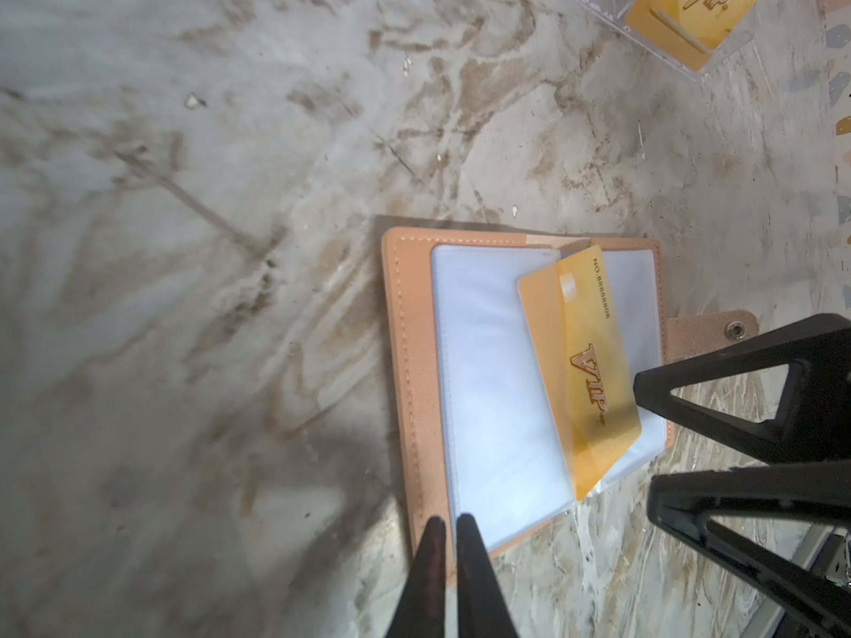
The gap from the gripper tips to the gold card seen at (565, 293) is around 9.0 centimetres.
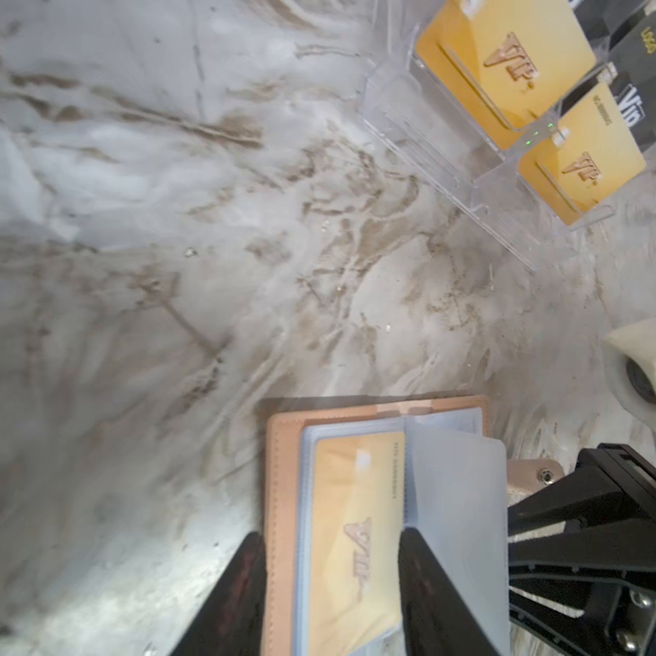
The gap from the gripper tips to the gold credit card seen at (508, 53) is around 22.2 centimetres.
